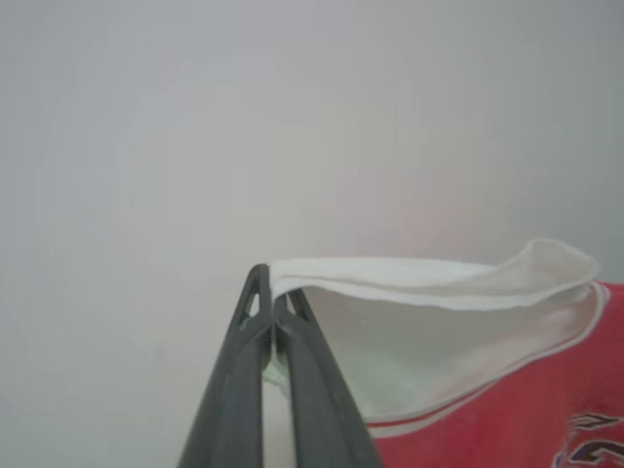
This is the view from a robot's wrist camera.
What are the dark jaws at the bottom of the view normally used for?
Gripping and holding things
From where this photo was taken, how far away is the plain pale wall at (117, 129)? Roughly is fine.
Estimated at 11 inches.
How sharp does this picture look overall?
It looks rather soft and slightly hazy, without crisp detail.
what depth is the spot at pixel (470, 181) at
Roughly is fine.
The spot at pixel (470, 181) sits about 15 inches away.
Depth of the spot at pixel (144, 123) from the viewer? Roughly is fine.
That's 11 inches.
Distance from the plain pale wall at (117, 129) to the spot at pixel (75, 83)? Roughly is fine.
Best guess: 2 inches.
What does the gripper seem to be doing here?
It seems to be holding up a piece of red and white fabric by its edge.
